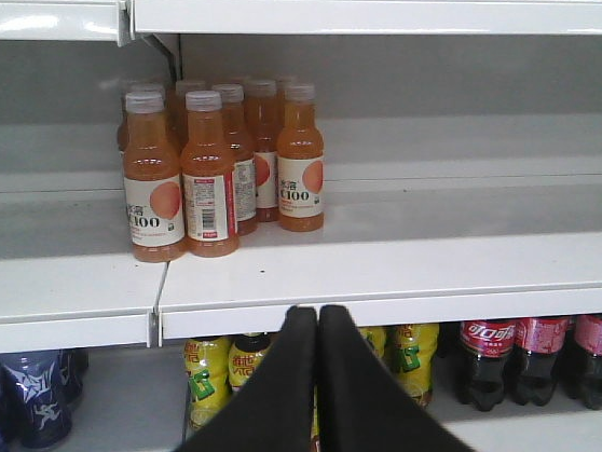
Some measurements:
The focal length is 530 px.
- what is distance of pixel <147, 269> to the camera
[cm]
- Around 63.4 cm.
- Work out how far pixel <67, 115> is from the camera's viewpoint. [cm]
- 80.4 cm, roughly.
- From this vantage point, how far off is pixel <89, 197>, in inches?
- That's 33.4 in.
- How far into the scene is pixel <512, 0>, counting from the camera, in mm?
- Depth: 465 mm.
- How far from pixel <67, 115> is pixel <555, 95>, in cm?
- My estimate is 77.1 cm.
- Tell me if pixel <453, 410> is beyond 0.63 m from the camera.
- yes
